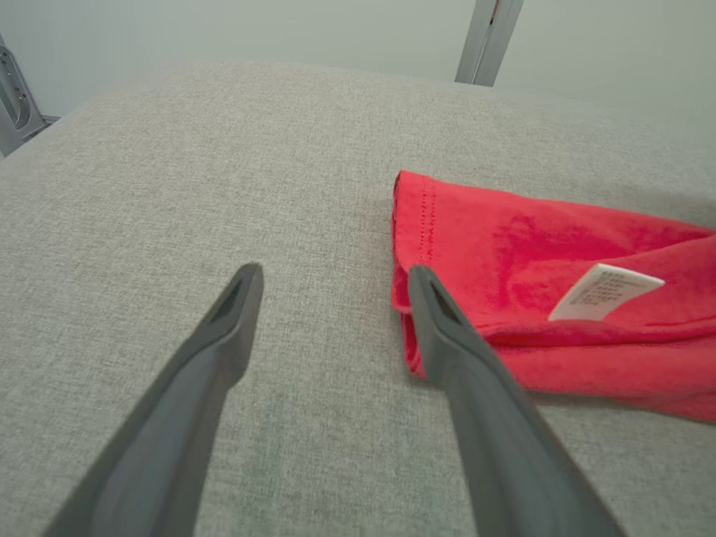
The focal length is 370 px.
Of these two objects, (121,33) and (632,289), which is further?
(121,33)

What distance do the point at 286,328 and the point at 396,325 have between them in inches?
1.97

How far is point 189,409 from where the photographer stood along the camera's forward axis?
0.207ft

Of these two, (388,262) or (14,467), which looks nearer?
(14,467)

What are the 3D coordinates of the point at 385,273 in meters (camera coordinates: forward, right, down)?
(0.187, 0.014, 0.002)

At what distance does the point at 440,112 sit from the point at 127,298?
0.278 m

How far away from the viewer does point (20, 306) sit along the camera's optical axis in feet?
0.499

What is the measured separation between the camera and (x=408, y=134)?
27.9 cm

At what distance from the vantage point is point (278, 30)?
25.59 inches

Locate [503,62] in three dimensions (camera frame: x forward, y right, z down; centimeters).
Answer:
(66.3, 26.1, -37.3)

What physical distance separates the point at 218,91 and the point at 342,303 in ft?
0.849

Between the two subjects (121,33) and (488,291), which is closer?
(488,291)

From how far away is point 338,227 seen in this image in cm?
20.3

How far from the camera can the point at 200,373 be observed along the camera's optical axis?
0.068 metres

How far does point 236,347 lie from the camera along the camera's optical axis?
79 mm

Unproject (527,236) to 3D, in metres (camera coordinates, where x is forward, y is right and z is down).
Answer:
(0.183, 0.081, -0.016)

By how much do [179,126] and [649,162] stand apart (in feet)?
1.188

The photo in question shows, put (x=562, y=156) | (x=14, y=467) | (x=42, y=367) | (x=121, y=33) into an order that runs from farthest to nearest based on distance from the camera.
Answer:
(x=121, y=33) → (x=562, y=156) → (x=42, y=367) → (x=14, y=467)

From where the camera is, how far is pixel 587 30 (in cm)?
61.4

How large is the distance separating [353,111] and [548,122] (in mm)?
170

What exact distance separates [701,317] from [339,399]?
16.3 cm

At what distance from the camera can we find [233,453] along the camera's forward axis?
5.15 inches

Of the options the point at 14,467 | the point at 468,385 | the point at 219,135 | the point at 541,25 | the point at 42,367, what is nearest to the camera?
the point at 468,385
